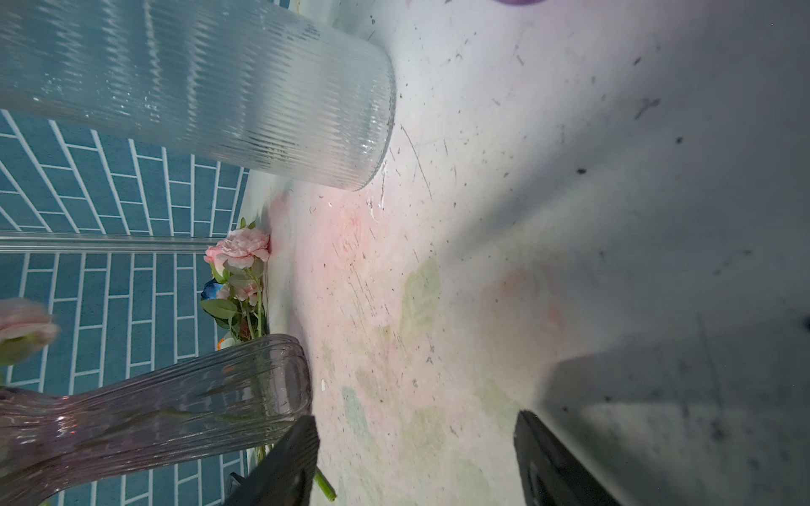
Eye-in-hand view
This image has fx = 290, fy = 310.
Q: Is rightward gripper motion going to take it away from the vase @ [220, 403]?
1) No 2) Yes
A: 2) Yes
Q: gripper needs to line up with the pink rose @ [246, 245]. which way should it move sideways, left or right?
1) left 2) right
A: 1) left
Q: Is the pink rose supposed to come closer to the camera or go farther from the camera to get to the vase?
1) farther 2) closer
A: 2) closer
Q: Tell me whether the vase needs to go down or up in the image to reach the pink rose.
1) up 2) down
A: 1) up
